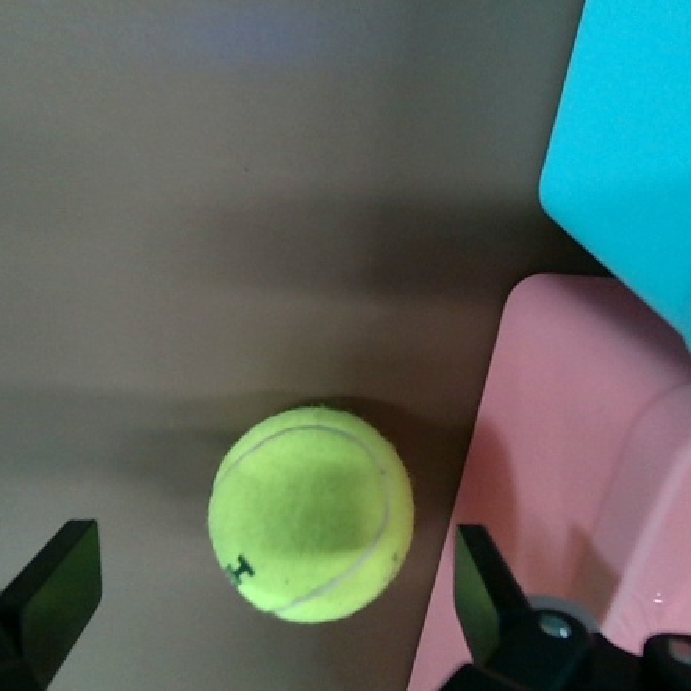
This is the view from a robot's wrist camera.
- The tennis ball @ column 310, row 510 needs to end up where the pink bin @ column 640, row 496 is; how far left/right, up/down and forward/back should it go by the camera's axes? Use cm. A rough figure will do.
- 7 cm to the right; 2 cm up; 5 cm back
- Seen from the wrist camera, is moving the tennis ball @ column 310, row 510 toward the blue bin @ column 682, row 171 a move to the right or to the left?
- right
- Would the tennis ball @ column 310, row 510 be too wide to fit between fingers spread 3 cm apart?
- yes
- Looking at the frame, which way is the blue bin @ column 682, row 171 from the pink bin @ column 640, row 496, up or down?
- up
